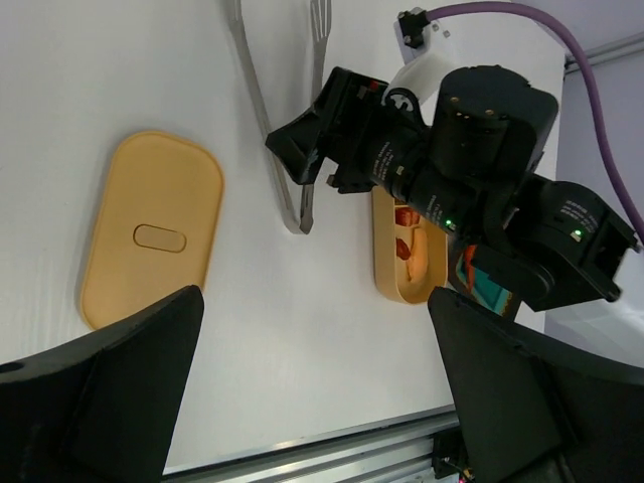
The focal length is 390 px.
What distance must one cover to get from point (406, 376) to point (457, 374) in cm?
46.5

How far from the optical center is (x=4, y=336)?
0.296 meters

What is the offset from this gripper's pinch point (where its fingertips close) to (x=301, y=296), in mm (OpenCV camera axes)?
(-23, 39, 301)

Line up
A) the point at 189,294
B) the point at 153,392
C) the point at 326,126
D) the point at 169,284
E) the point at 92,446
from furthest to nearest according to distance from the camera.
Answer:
the point at 169,284
the point at 326,126
the point at 189,294
the point at 153,392
the point at 92,446

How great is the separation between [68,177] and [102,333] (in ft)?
0.913

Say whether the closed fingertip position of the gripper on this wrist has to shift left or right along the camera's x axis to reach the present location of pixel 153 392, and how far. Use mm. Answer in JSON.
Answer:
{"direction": "left", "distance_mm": 44}

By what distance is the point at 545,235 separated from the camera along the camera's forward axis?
24.4 cm

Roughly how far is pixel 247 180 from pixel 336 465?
0.365 metres

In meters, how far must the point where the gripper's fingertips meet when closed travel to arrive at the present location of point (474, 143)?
0.148

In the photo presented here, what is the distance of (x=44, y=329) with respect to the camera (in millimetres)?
310

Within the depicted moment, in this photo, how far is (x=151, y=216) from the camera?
0.349m

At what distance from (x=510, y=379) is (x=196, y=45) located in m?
0.395

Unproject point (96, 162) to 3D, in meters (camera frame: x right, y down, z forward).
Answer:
(-0.191, -0.069, 0.327)

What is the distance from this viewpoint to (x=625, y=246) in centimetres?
25.5

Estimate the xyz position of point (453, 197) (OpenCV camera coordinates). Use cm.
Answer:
(9.1, -3.3, 27.6)

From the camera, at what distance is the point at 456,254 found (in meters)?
0.591

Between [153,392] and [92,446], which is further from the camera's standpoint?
[153,392]

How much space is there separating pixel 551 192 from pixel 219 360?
1.080 feet

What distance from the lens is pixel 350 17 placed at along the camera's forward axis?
0.479m

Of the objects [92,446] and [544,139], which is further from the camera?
[544,139]

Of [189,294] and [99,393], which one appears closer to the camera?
[99,393]

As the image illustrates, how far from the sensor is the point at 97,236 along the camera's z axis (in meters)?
0.323

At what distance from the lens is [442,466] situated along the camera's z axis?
0.591 meters

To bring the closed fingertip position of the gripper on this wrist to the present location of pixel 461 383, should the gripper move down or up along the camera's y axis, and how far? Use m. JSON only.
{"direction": "down", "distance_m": 0.023}

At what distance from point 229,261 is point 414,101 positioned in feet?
0.754

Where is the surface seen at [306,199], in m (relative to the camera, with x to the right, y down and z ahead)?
(-0.019, -0.051, 0.443)

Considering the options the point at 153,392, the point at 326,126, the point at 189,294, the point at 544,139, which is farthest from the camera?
the point at 326,126
